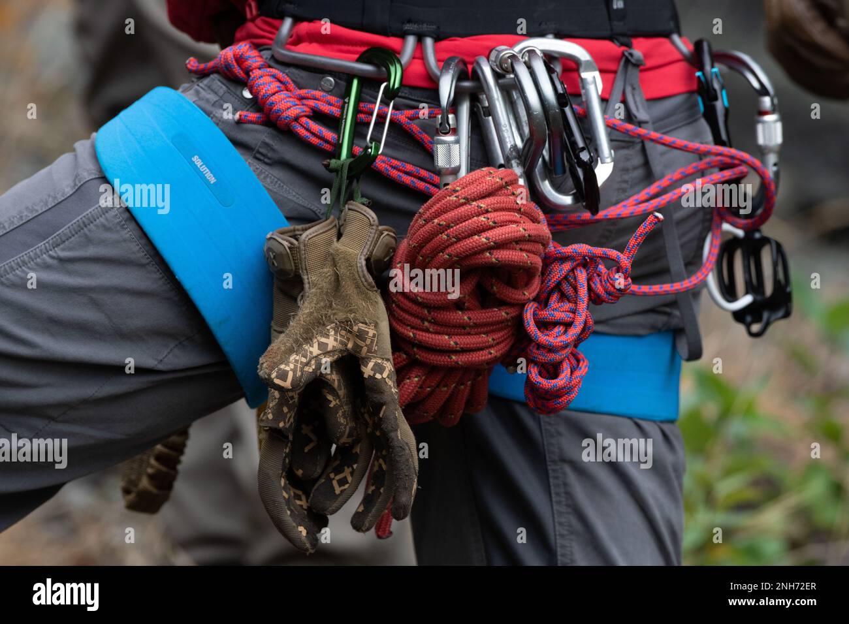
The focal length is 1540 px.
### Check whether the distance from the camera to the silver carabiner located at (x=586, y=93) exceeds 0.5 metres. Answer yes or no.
yes

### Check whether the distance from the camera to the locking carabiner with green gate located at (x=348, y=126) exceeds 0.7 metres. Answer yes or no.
yes

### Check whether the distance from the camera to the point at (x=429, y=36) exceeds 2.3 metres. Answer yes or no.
no

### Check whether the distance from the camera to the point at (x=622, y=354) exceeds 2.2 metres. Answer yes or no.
no

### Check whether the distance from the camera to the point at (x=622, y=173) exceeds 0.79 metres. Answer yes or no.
yes

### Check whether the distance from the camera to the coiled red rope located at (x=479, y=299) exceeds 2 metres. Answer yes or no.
no

